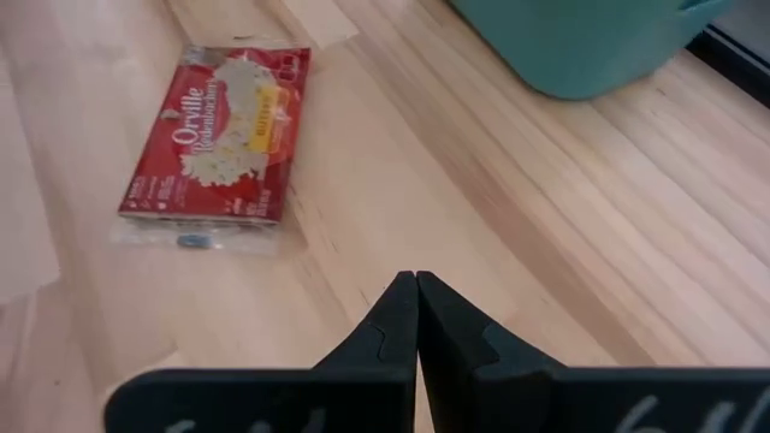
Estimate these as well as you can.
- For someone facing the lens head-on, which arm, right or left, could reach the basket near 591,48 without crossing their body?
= left
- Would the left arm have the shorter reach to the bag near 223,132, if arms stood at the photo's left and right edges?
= yes
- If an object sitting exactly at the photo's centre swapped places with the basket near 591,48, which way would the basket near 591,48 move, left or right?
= left
